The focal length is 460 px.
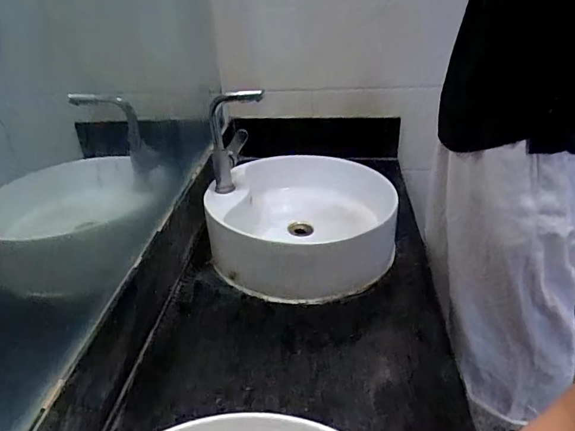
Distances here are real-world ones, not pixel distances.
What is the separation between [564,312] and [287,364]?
23.19 inches

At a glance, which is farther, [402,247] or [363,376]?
[402,247]

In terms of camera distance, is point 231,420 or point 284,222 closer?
point 231,420

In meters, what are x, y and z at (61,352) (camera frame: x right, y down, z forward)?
(-0.543, 0.329, 1.103)

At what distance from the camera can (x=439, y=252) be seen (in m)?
1.108

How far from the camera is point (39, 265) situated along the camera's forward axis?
0.995 meters

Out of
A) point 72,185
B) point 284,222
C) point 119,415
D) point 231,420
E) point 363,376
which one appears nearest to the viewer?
point 231,420

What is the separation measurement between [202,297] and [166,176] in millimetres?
347

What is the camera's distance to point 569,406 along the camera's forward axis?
1.036 feet

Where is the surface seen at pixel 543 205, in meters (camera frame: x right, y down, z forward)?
(0.464, -0.018, 0.830)

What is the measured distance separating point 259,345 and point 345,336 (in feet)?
0.542

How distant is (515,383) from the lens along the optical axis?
109.8 centimetres

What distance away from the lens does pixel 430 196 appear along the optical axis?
125.9cm

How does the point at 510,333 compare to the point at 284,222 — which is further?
the point at 284,222

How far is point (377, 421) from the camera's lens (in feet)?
2.337

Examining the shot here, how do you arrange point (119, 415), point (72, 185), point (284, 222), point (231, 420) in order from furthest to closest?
point (72, 185), point (284, 222), point (119, 415), point (231, 420)

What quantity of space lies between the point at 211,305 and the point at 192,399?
238 millimetres

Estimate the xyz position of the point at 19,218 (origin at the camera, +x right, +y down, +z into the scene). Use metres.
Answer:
(-0.780, 0.009, 1.333)

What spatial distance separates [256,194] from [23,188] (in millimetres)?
690

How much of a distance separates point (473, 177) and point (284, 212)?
1.538 ft

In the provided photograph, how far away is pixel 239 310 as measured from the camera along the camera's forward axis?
949mm

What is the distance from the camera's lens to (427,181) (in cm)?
126.2

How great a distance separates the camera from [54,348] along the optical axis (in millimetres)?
1095
